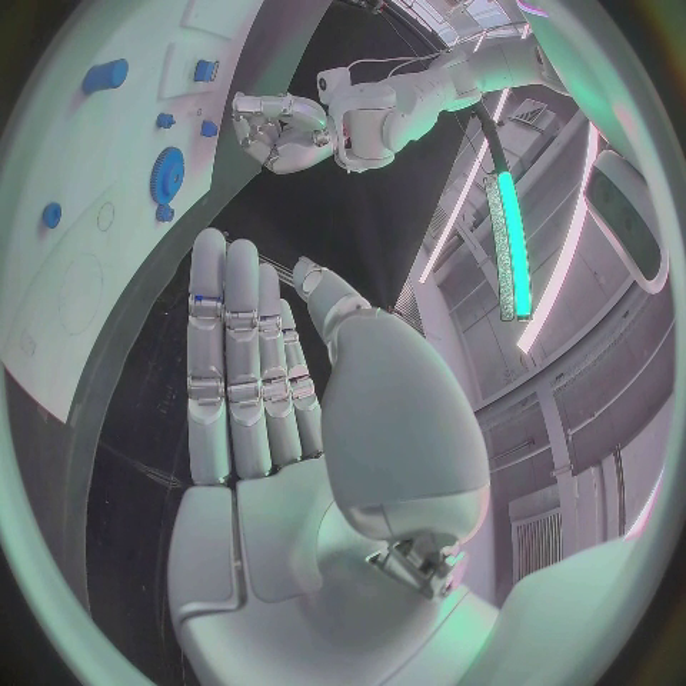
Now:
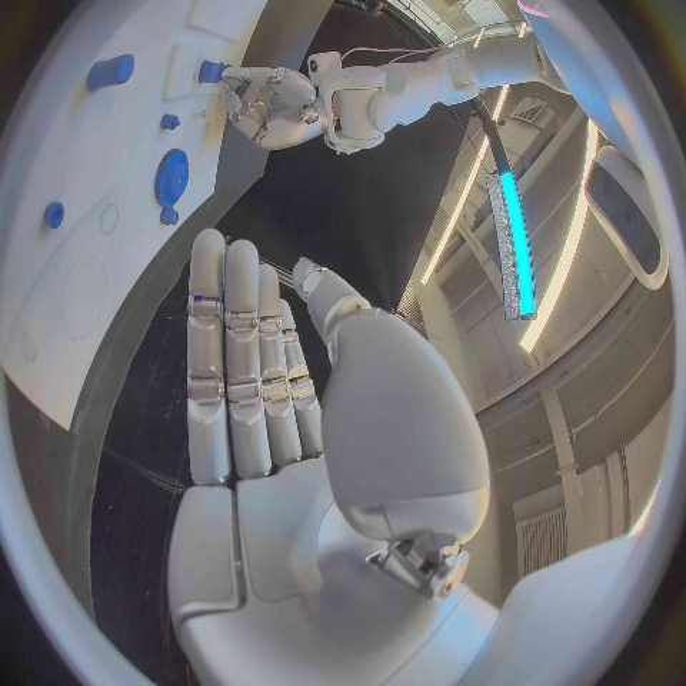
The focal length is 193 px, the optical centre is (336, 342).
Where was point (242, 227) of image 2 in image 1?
[238, 223]
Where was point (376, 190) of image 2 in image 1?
[374, 188]
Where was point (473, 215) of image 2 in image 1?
[472, 215]
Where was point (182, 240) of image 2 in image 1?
[177, 237]
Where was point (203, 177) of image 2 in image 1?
[199, 175]
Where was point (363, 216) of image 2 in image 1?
[361, 214]
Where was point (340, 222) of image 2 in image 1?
[338, 219]
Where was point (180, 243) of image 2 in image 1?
[176, 240]
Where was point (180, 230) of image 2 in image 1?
[176, 227]
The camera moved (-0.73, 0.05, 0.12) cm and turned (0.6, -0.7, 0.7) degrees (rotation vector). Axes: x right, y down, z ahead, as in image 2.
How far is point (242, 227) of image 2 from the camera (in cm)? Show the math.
Match in image 1: (238, 223)
Lens distortion: too large to triangulate
Depth by eye: about 91.6 cm
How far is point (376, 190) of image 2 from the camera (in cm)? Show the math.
Match in image 1: (374, 188)
Lens distortion: too large to triangulate
Depth by eye: about 102.3 cm
